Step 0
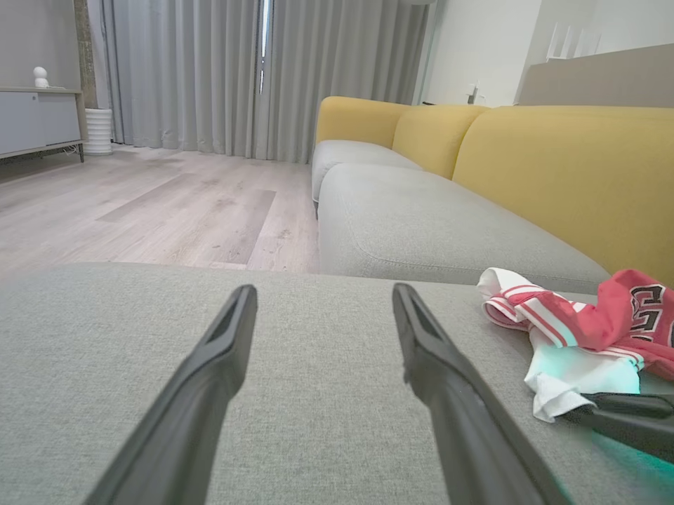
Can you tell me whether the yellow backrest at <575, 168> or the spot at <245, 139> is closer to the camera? the yellow backrest at <575, 168>
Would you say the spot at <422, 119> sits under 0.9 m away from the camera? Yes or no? no
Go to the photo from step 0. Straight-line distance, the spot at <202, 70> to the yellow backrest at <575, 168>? 3.35 m
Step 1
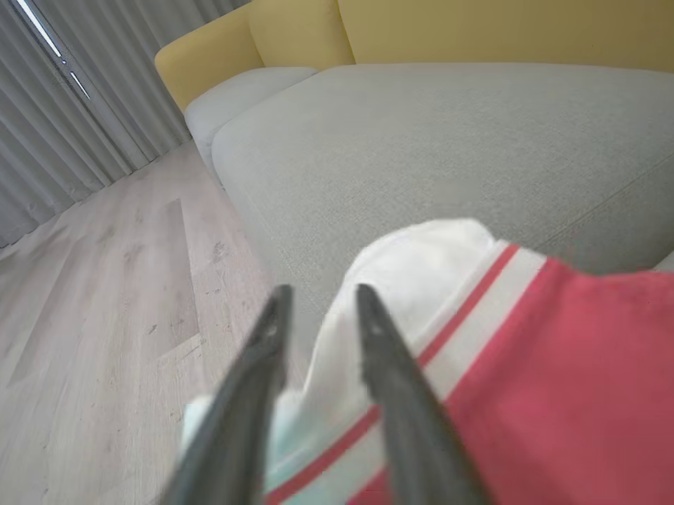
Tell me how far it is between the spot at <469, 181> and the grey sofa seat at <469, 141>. 0.08 m
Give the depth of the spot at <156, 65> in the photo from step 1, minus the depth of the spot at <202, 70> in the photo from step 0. -1.18 m
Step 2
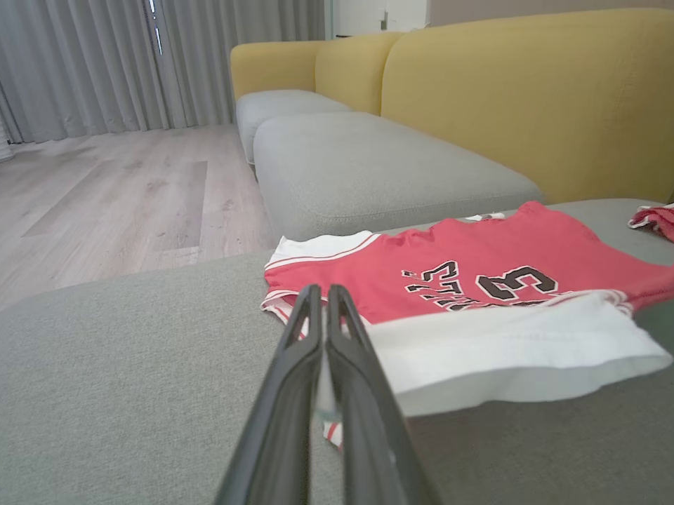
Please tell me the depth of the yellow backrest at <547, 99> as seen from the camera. 0.79 m
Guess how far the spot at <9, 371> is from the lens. 0.27 m
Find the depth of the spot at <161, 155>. 2.36 m
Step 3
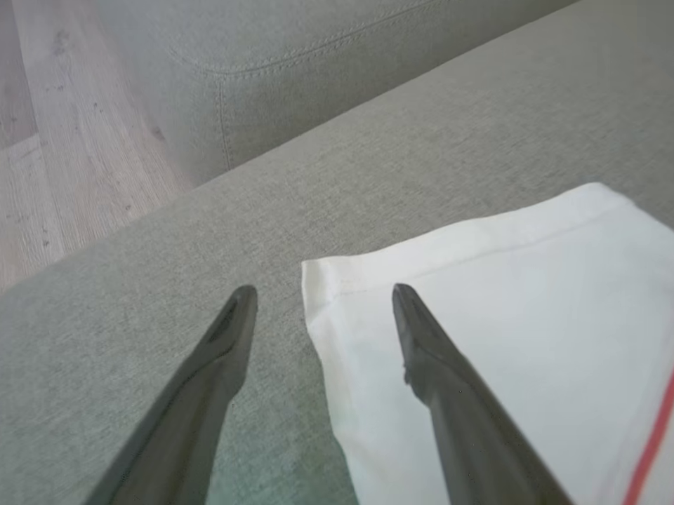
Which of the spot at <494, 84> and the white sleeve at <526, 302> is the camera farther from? the spot at <494, 84>
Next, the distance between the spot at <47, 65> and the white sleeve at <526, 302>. 1.24 m
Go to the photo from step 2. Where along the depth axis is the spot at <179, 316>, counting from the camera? 0.33 m
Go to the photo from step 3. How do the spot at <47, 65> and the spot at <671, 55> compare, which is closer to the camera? the spot at <671, 55>
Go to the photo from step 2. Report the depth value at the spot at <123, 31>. 2.81 m
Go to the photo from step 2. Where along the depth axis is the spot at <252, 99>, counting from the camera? 2.15 m
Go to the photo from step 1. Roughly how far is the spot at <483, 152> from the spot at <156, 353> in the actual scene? 0.92 m
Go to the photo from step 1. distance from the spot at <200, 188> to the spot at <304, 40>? 0.88 m
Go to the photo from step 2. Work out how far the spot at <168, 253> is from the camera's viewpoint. 1.18 m
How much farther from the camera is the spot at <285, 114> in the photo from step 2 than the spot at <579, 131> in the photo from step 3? 1.40 m
